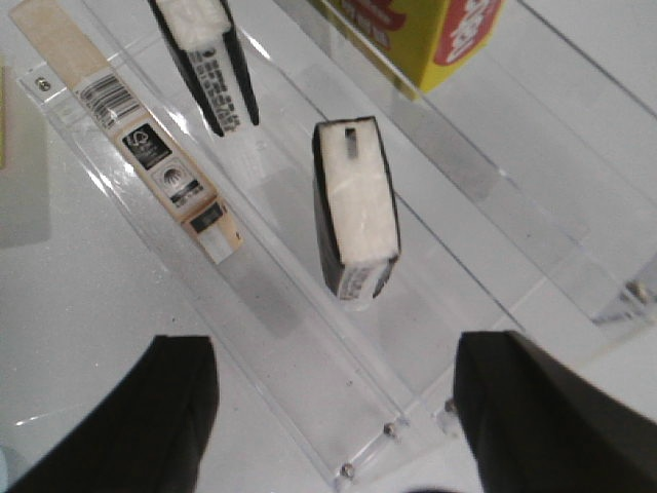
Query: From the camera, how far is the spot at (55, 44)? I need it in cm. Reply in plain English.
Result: Somewhere near 26.3cm.
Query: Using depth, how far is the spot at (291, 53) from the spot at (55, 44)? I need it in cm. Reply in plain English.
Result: ~15.9cm
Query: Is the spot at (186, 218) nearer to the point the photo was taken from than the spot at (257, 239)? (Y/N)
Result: Y
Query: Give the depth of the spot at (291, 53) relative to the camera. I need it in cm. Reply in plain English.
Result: About 36.9cm from the camera.
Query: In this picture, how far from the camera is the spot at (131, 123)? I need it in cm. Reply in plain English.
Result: It's about 24.9cm away.
